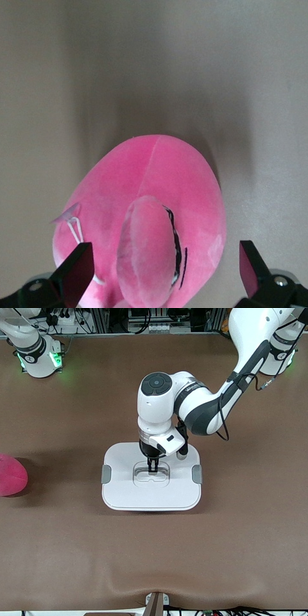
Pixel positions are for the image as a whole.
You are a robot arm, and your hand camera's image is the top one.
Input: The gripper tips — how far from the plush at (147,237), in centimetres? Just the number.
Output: 3.2
